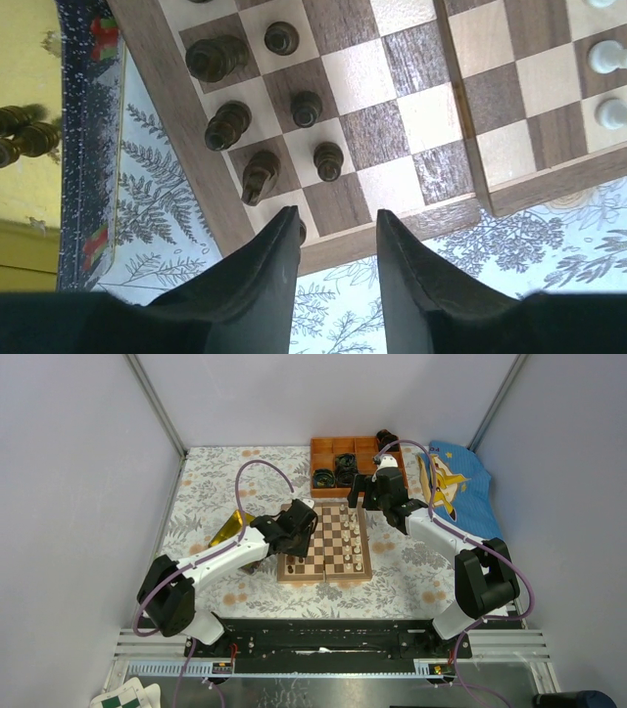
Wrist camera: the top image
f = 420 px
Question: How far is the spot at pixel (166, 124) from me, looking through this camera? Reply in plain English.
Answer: About 21.4 centimeters from the camera.

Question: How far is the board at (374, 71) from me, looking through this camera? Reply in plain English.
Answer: About 20.1 centimeters from the camera.

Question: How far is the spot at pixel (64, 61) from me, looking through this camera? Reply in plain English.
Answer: About 17.4 centimeters from the camera.

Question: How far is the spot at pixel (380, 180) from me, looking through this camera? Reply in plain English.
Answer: About 22.1 centimeters from the camera.

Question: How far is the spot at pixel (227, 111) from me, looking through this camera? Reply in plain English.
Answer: About 20.0 centimeters from the camera.

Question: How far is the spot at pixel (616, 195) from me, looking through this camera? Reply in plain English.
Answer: About 25.0 centimeters from the camera.

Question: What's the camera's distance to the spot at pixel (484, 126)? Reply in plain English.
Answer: Its depth is about 20.9 centimeters.

